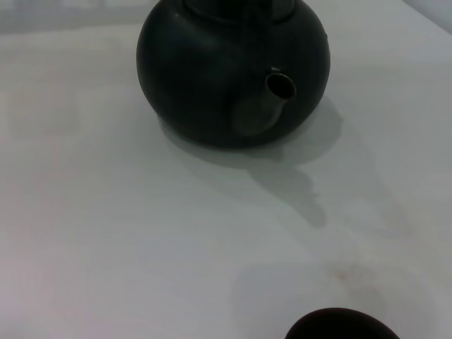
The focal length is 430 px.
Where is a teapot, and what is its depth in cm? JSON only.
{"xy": [232, 64], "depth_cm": 23.8}
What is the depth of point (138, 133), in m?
0.31
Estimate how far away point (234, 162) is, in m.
0.29
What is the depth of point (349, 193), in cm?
27.3
